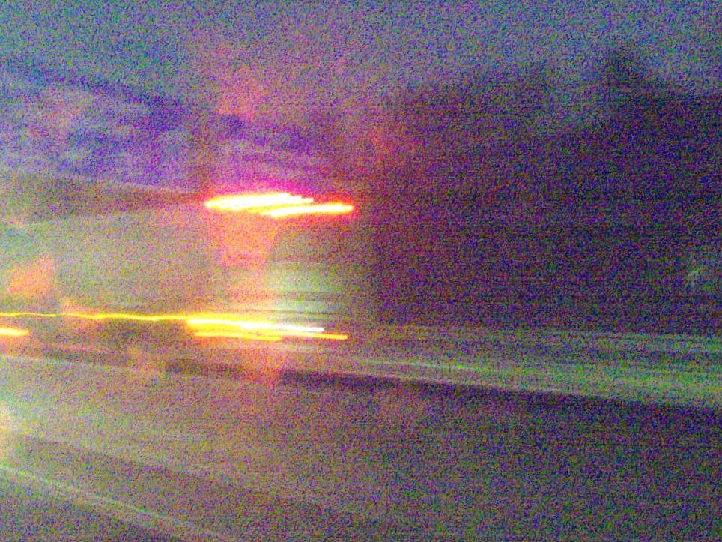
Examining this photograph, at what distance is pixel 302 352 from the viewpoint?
609 inches

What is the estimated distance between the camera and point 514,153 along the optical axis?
150 feet

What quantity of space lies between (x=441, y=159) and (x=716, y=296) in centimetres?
2230

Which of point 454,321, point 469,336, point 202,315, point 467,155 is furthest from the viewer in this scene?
point 467,155

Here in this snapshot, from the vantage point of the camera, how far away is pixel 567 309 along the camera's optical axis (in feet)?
104

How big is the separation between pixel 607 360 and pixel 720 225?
11.1 metres

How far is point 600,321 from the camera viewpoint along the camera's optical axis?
1175 inches

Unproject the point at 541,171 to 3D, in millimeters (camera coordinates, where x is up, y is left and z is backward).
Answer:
(5407, -9974, -42642)

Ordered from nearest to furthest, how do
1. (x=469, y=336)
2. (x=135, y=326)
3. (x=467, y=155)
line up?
(x=135, y=326) < (x=469, y=336) < (x=467, y=155)

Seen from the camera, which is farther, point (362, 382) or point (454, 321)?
point (454, 321)

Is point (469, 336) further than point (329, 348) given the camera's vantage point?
Yes

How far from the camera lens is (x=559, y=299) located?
3286cm

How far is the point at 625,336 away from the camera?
1010 inches

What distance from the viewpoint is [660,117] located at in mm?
39671

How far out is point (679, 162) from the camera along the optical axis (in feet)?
131

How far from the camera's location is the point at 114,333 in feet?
61.0

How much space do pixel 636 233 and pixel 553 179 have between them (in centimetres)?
651

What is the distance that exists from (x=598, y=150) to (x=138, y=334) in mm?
31304

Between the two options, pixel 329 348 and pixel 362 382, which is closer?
pixel 362 382

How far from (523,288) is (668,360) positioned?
9.99 m

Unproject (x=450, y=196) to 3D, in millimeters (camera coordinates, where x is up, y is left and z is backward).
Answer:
(4603, -5579, -47917)

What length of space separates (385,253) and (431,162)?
107 feet

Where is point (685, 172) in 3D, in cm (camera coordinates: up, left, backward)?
(490, -1652, -3976)
